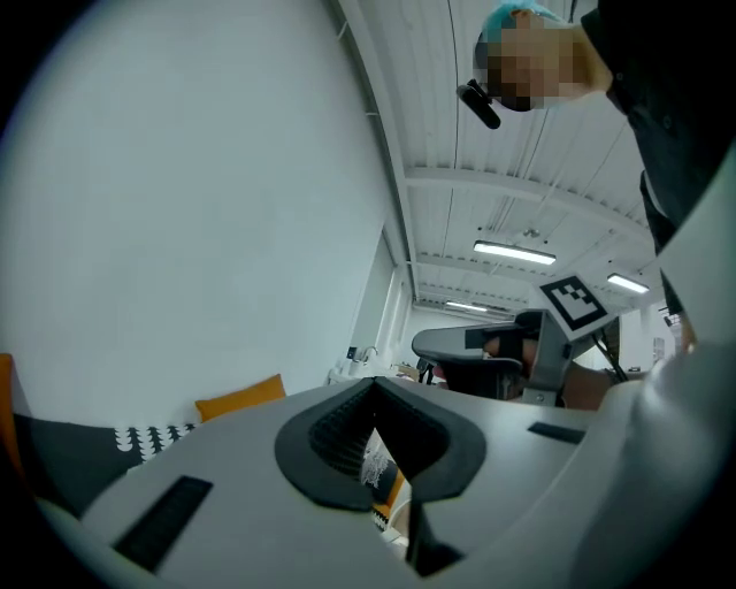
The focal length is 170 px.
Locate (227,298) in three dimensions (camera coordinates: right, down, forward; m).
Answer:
(-0.483, 0.021, 0.489)

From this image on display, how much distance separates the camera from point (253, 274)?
576 mm

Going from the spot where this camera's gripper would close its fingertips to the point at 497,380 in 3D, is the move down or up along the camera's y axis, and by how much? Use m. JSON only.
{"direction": "down", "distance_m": 0.027}

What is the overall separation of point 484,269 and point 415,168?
2.335 meters

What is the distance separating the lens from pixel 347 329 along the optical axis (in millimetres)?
1424

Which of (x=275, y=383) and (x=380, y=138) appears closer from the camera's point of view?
(x=275, y=383)

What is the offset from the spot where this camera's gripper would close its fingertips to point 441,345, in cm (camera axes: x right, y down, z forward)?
(5.8, -0.4, 4.1)

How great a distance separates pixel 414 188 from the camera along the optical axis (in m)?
1.904

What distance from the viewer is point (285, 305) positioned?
75.5 cm

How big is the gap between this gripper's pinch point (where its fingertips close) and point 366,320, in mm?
2231

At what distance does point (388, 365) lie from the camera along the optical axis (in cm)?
373.7

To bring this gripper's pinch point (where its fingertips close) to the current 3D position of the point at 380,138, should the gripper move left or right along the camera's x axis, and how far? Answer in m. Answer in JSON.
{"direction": "right", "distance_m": 0.089}

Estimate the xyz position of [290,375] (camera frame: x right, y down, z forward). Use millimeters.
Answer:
(-427, 446, 829)

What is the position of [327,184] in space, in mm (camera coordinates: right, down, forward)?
(-239, -602, 861)

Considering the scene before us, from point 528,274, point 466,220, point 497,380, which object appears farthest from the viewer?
point 528,274

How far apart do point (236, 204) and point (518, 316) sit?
2.385 feet

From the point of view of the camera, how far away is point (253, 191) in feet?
1.637

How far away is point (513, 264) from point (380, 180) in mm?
2822

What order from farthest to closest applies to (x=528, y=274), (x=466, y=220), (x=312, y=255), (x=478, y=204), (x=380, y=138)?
(x=528, y=274) > (x=466, y=220) > (x=478, y=204) > (x=380, y=138) > (x=312, y=255)

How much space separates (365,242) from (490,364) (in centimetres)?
145.1

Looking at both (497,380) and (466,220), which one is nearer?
(497,380)

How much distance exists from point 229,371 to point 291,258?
0.531 meters

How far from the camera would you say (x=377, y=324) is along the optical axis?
9.561ft

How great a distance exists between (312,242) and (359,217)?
1.916ft

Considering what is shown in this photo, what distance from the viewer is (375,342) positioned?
2.965m

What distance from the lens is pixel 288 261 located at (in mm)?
728

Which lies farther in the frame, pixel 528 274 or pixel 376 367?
pixel 528 274
